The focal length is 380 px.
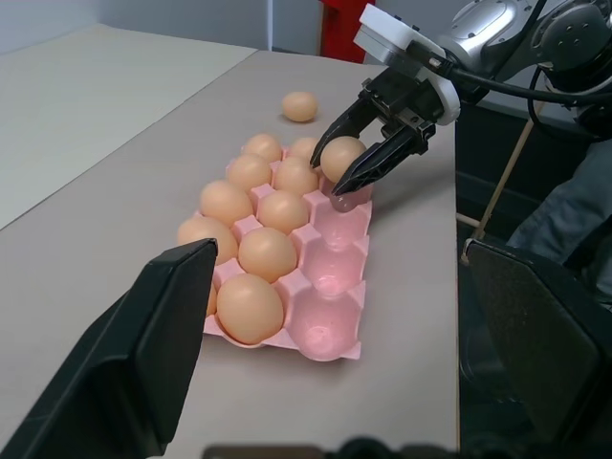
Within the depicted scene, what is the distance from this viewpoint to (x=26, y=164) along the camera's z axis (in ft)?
1.284

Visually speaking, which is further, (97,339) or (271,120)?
(271,120)

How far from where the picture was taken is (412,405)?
219 millimetres

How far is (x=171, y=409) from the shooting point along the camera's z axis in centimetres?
7.1

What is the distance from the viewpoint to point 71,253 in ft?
0.973

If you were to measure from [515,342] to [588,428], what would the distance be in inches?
0.75

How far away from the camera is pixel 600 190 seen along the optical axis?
33.94 inches

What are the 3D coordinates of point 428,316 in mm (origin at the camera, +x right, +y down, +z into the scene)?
(88, 61, 270)

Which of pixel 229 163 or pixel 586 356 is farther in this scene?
pixel 229 163

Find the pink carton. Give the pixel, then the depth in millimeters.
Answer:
[330,331], 251 millimeters

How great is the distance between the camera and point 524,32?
0.277 metres

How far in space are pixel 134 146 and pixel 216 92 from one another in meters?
0.190

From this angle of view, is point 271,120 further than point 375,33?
Yes

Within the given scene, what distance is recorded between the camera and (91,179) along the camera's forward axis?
37.6cm

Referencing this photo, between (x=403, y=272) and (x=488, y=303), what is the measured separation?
0.216 metres

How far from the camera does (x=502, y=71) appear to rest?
0.296 meters

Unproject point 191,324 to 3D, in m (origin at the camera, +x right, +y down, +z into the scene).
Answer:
(-0.025, 0.020, 0.082)

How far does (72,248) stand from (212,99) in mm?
324
